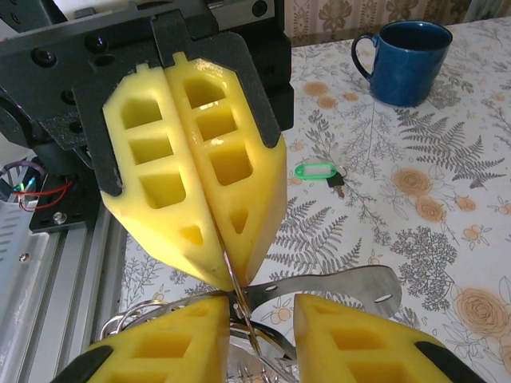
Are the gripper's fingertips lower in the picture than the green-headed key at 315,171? yep
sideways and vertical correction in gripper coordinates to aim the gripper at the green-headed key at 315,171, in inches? right: 2.7 in, down: 2.4 in
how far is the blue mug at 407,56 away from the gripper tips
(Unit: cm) 39.3 cm
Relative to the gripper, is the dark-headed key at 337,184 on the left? nope
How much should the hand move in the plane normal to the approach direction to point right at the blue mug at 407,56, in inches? right: 7.3 in, up: 2.4 in
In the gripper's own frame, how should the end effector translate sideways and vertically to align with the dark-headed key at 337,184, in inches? right: 3.6 in, down: 2.8 in
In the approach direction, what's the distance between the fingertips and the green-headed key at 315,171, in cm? 27.3 cm
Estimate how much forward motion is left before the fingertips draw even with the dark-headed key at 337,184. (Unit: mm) 255 mm
